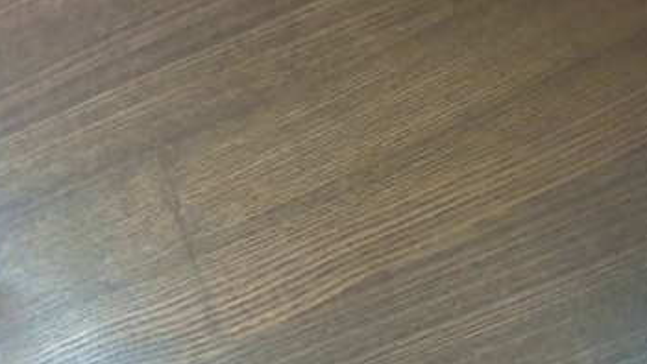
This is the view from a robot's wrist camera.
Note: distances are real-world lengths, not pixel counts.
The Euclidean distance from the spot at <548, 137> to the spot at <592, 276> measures 0.07 m.
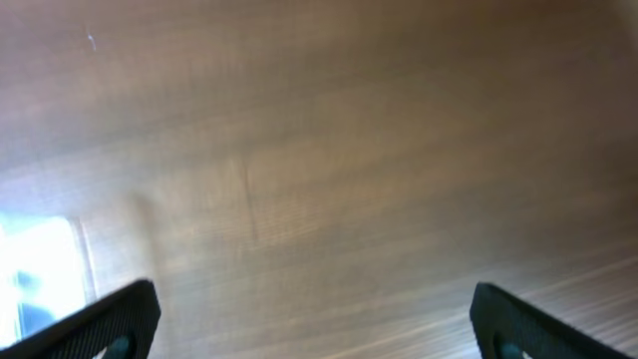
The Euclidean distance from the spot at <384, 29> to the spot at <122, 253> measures 0.38 m.
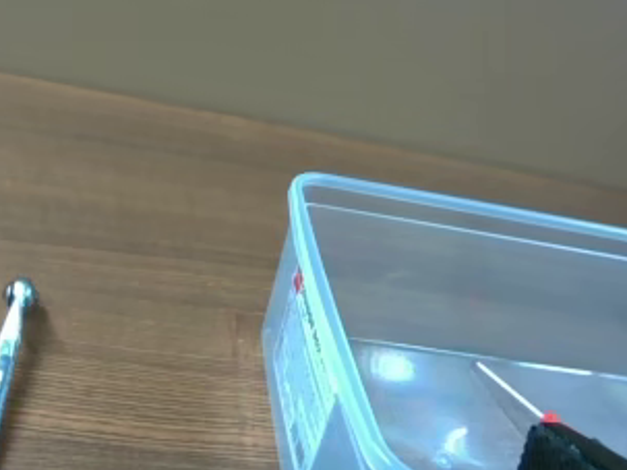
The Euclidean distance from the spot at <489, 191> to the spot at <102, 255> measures 0.38 m.
